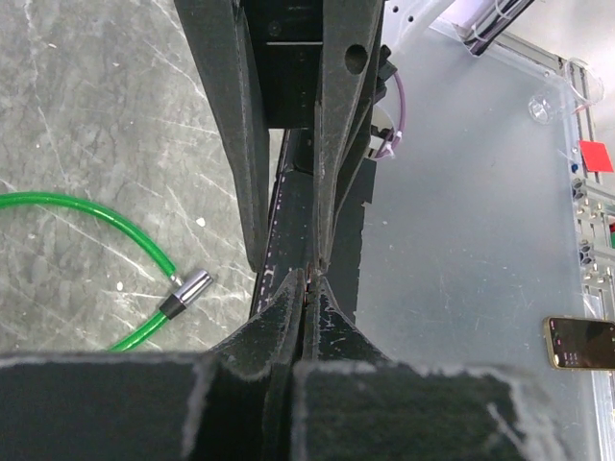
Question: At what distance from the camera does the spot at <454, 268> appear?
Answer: 561 mm.

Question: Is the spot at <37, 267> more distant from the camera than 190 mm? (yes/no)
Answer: Yes.

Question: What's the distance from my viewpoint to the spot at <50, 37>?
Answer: 487 mm.

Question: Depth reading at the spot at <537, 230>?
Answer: 640 mm.

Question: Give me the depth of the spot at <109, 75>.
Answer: 494 mm.

